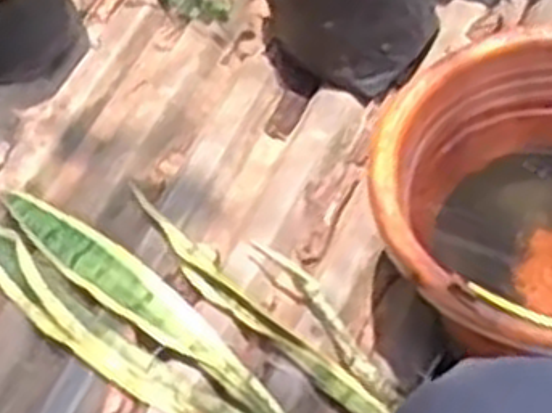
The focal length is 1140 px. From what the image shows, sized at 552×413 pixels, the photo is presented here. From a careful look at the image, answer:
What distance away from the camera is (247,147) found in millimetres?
1088

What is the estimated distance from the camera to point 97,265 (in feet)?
3.275

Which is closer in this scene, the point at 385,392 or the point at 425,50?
the point at 385,392

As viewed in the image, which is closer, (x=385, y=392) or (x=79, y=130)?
(x=385, y=392)

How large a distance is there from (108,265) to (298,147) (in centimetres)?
20.6

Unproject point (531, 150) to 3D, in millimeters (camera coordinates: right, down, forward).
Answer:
(212, -47, 936)

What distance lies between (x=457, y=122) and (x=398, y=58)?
15.9cm

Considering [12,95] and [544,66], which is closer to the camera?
[544,66]

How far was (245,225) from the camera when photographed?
1.033 m

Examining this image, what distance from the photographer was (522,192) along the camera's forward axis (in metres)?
0.962

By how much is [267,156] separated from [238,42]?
0.445 feet

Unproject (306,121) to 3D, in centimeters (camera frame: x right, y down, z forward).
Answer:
(2.9, -8.2, 109.8)

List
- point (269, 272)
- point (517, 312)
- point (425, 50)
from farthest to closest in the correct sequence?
point (425, 50) > point (269, 272) > point (517, 312)

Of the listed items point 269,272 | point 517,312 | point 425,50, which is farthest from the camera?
point 425,50

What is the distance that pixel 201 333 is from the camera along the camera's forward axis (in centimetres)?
94.7

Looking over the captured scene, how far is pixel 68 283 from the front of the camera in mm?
979

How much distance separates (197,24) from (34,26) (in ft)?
0.522

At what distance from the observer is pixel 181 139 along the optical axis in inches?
42.69

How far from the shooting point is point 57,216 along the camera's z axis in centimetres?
102.7

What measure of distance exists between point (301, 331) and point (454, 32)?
35.7 centimetres

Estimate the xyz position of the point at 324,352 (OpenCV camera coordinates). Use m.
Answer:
(0.039, 0.119, 0.930)

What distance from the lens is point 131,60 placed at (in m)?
1.148

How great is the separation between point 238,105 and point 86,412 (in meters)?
0.328
